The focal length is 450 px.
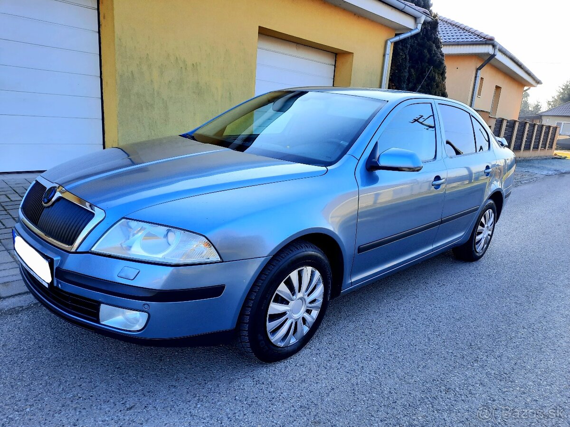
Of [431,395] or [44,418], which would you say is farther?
[431,395]

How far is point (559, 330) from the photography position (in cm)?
331

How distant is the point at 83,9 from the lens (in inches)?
225

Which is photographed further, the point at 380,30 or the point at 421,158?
the point at 380,30

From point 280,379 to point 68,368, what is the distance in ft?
3.68

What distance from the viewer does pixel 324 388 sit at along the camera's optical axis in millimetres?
2395

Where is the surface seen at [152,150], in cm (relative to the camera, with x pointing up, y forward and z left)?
(43, 302, 89)

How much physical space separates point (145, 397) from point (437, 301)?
2.43m

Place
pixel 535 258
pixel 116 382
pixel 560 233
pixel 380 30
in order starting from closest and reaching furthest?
pixel 116 382, pixel 535 258, pixel 560 233, pixel 380 30

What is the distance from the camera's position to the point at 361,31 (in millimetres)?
9586

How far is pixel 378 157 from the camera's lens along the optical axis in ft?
9.52

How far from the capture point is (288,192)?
244 cm

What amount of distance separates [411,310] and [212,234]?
2002 millimetres

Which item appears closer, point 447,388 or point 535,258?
point 447,388

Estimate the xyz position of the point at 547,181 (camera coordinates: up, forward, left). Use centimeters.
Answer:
(91, 1266, -743)

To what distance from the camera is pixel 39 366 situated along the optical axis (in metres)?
2.36

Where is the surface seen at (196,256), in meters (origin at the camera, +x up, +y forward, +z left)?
(-0.20, 2.07, 0.41)

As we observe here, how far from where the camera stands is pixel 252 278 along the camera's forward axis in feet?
7.34

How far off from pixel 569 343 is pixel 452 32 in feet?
58.9

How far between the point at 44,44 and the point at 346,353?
5245mm

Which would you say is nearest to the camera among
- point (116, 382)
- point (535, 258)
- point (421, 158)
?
point (116, 382)

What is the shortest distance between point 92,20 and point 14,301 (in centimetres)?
427

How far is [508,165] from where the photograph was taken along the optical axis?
4.91 metres
